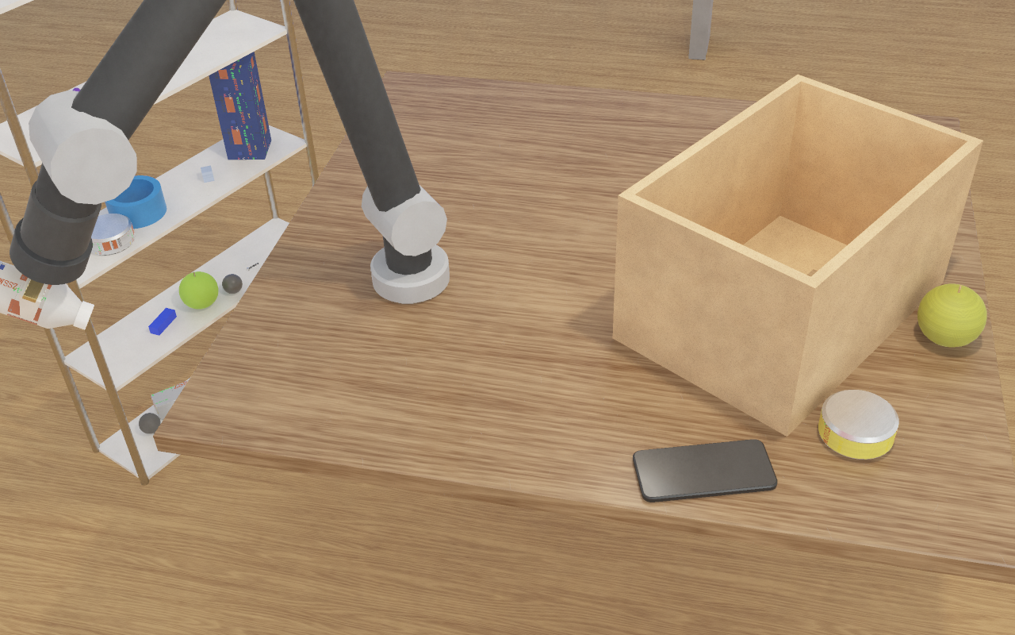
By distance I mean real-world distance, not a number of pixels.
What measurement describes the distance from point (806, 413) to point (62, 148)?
0.853m

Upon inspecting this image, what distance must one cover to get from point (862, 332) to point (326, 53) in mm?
704

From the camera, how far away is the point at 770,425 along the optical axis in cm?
129.1

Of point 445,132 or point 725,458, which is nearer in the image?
point 725,458

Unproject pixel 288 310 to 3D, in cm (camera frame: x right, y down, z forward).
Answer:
(-29.4, -0.9, 148.4)

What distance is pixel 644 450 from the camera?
49.61 inches

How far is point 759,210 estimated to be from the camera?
1.549 metres

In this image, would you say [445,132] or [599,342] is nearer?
[599,342]

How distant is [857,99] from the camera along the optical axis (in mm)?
1428

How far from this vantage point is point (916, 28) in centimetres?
354.3

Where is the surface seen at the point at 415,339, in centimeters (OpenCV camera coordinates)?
(-11.8, 2.8, 143.1)

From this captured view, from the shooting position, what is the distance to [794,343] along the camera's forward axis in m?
1.198

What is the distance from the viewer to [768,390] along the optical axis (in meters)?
1.263

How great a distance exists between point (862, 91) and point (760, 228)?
1.881 meters

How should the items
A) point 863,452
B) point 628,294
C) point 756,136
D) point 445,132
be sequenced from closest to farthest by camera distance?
point 863,452 → point 628,294 → point 756,136 → point 445,132

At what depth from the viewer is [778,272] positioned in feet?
3.817

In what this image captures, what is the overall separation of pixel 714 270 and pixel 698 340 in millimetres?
112

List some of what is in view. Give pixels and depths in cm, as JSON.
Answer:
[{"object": "can", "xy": [858, 424], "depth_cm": 124.4}, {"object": "bottle", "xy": [51, 305], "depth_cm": 121.8}]
